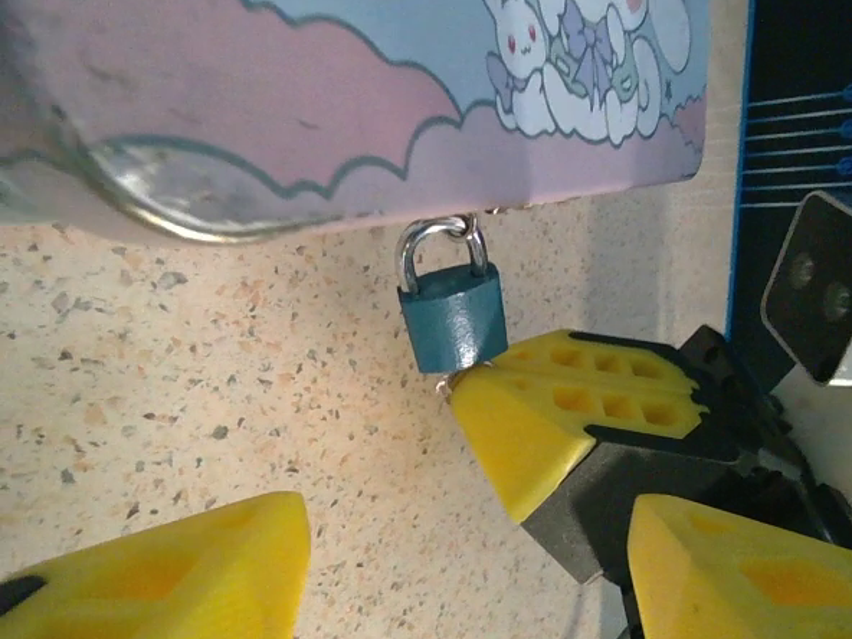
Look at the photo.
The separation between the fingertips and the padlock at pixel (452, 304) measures 53 millimetres.
